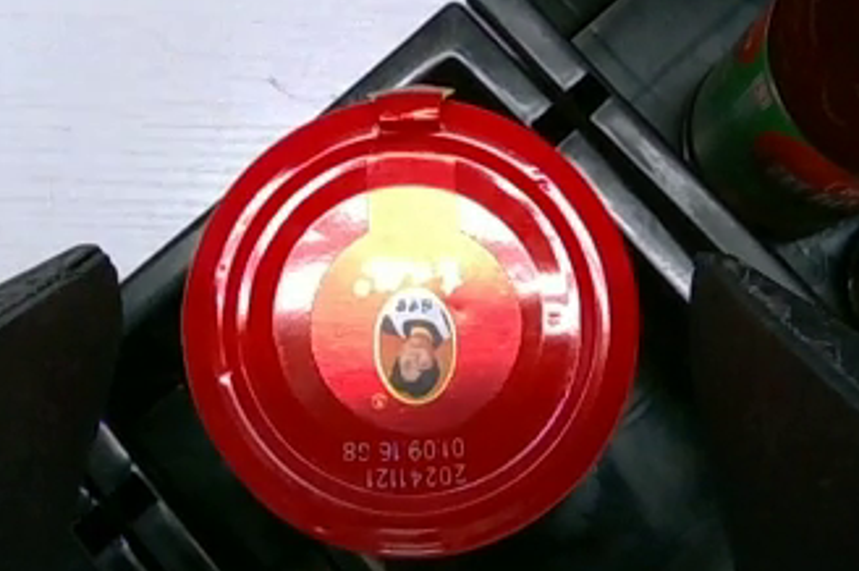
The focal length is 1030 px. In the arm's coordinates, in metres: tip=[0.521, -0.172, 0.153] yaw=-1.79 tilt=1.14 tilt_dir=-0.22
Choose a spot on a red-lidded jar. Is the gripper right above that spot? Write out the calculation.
Red-lidded jar: pixel (412, 323)
Going straight down, the gripper lands at: (399, 272)
Error right in the image ≈ 0.002 m
Error up in the image ≈ -0.008 m
Image right, in the arm's axes = (cos(yaw), sin(yaw)) = (cos(-1.79), sin(-1.79)) = (-0.217, -0.976)
Image up, in the arm's axes = (-sin(yaw), cos(yaw)) = (0.976, -0.217)
Move = error right × image right + error up × image up = 0.002 × (-0.217, -0.976) + (-0.008) × (0.976, -0.217) = (-0.008, 0.000) m
New position = tip + move = (0.521, -0.172) + (-0.008, 0.000) = (0.513, -0.172) m
Length of the move = √((-0.008)² + 0.000²) = 0.008 m
Lined up (within 0.02 m)? 0.008 < 0.02, so yes
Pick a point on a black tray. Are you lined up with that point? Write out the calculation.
Black tray: pixel (616, 30)
Going straight down, the gripper lands at: (399, 272)
Error right in the image ≈ 0.056 m
Error up in the image ≈ 0.089 m
Image right, in the arm's axes = (cos(yaw), sin(yaw)) = (cos(-1.79), sin(-1.79)) = (-0.217, -0.976)
Image up, in the arm's axes = (-sin(yaw), cos(yaw)) = (0.976, -0.217)
Move = error right × image right + error up × image up = 0.056 × (-0.217, -0.976) + 0.089 × (0.976, -0.217) = (0.075, -0.074) m
New position = tip + move = (0.521, -0.172) + (0.075, -0.074) = (0.596, -0.246) m
Length of the move = √(0.075² + (-0.074)²) = 0.105 m
Lined up (within 0.02 m)? 0.105 ≥ 0.02, so no
